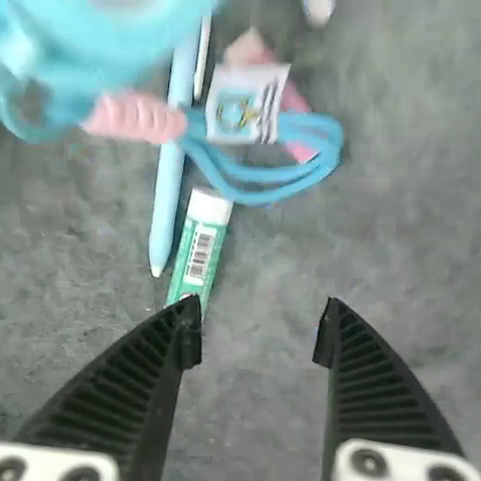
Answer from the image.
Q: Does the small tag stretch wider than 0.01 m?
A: yes
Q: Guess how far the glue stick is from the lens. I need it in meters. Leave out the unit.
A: 0.226
